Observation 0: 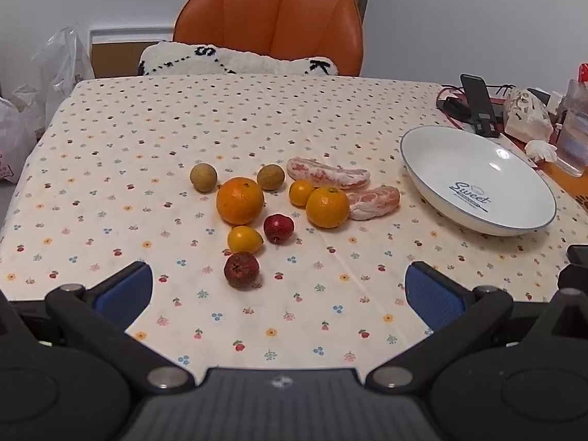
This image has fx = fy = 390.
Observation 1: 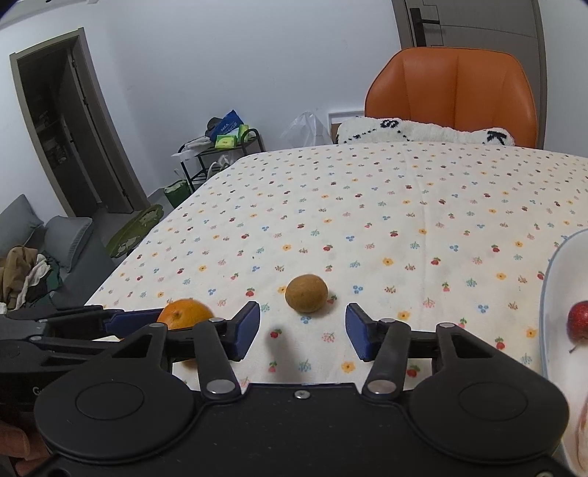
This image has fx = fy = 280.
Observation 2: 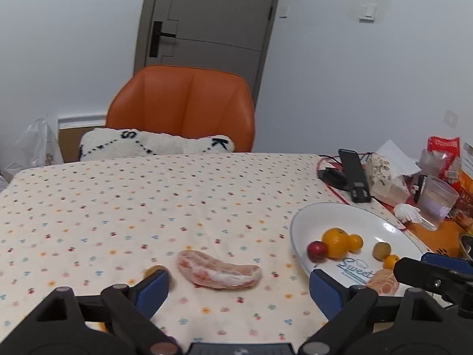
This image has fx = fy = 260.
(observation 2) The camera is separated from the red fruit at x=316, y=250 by 29.6 centimeters.
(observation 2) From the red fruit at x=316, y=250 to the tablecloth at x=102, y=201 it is 29.9 centimeters.
